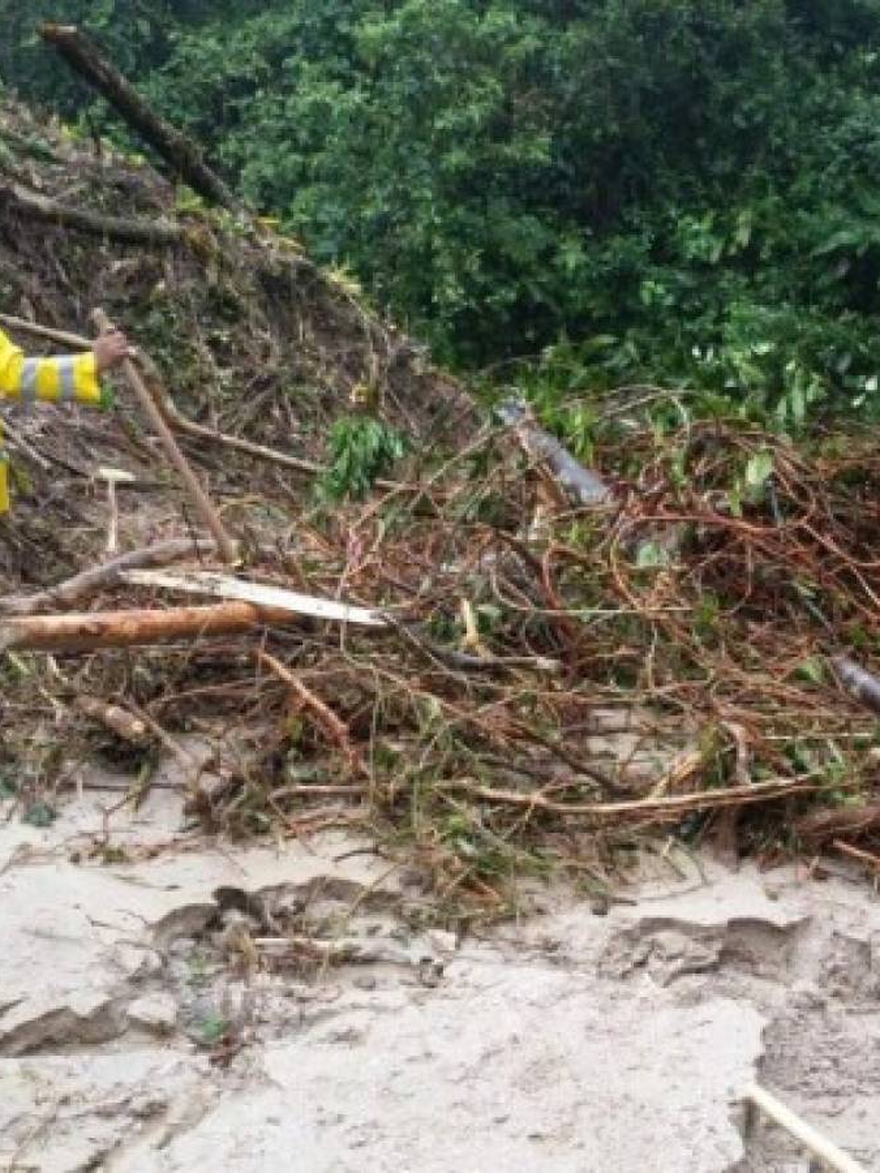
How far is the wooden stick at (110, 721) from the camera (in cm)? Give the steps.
Opposite edges: (73, 697), (154, 741)
Actual span ≈ 27.9 cm
Span in the image = √((154 - 73)² + (741 - 697)²) = 92 px
Focal length ≈ 1570 px
Depth = focal length · actual span / span in the image = 1570 · 27.9 / 92 = 476.1 cm
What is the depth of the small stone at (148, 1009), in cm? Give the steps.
Opposite edges: (124, 1010), (178, 1010)
Actual span ≈ 12.8 cm
Span in the image = 178 - 124 = 54 px
Depth = focal length · actual span / span in the image = 1570 · 12.8 / 54 = 372.1 cm
